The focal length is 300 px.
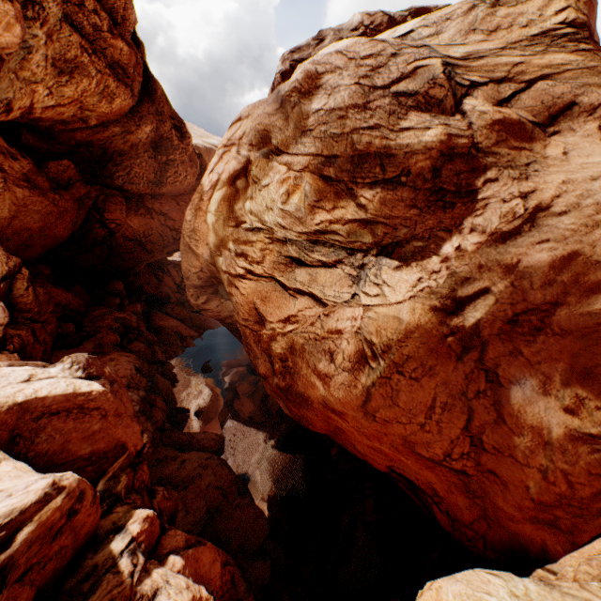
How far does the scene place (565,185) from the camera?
35.2 feet

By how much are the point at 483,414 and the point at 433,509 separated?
518 cm

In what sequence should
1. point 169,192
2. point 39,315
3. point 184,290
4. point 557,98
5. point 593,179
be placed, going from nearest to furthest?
point 593,179 < point 557,98 < point 39,315 < point 169,192 < point 184,290

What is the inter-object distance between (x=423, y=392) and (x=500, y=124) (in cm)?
1130

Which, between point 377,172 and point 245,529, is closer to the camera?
point 377,172

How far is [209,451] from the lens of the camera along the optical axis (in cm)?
2611

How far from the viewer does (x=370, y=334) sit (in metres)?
11.4

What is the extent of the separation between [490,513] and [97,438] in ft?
45.3

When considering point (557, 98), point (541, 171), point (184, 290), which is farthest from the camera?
point (184, 290)

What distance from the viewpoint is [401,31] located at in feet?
59.3

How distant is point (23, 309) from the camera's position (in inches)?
843

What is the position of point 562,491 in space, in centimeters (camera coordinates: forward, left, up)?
(983, -858, -625)

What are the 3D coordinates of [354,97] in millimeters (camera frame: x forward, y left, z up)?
(13531, -2431, 9155)

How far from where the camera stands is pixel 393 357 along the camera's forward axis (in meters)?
11.0

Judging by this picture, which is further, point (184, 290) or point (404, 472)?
point (184, 290)

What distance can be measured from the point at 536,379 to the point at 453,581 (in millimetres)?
6626

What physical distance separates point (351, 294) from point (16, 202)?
2758cm

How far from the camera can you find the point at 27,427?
25.8 feet

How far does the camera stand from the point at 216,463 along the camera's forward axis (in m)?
19.5

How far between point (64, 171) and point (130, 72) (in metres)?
10.7

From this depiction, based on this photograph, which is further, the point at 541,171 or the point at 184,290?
the point at 184,290

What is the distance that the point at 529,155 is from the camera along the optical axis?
39.5ft

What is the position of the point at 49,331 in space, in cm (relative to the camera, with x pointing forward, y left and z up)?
(2377, 1987, -241)
